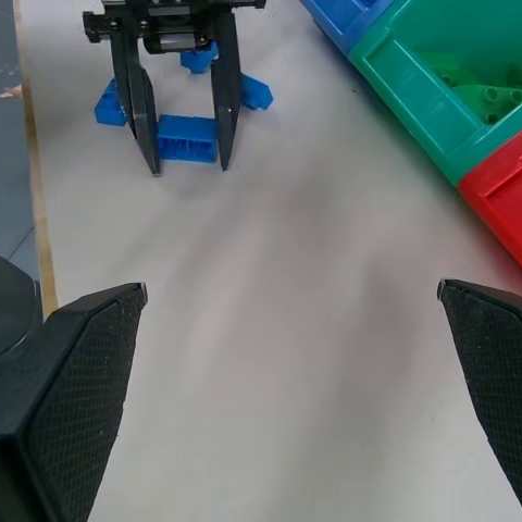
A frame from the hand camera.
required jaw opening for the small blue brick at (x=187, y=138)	3.0 cm
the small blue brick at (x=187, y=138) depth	22.3 cm
